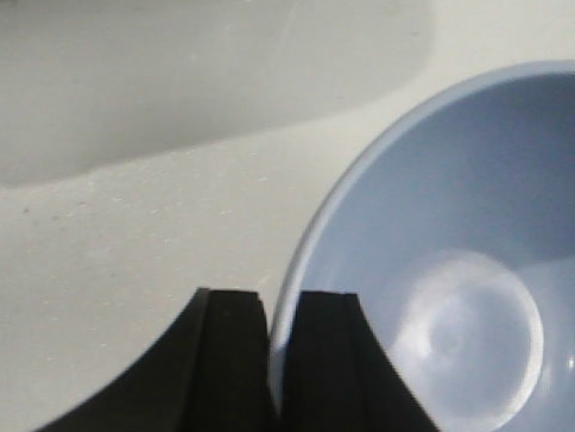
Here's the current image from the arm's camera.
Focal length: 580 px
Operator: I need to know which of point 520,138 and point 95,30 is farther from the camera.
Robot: Point 95,30.
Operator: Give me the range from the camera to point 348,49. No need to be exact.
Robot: 12in.
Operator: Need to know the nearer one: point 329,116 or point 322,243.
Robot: Point 322,243.
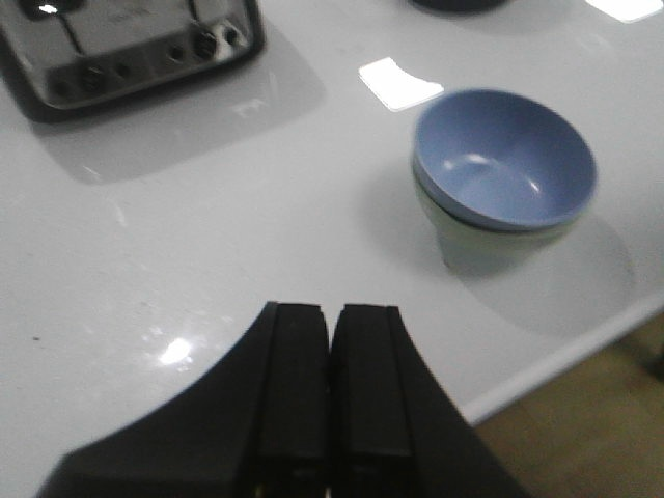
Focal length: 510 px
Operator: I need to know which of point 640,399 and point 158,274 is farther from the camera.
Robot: Point 640,399.
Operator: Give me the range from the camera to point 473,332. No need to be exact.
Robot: 14in.
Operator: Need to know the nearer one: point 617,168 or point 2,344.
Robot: Point 2,344.
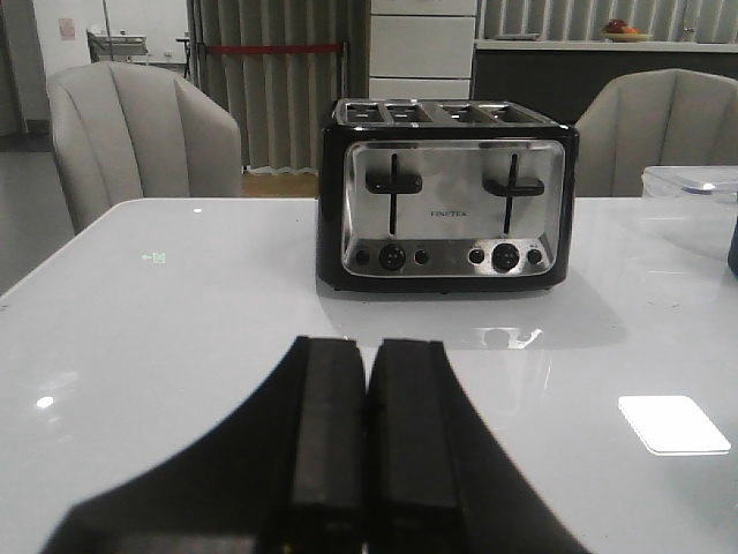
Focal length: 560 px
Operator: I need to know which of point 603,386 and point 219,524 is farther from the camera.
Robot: Point 603,386.
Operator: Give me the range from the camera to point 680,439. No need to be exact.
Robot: 15in.
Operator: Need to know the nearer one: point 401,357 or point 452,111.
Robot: Point 401,357.
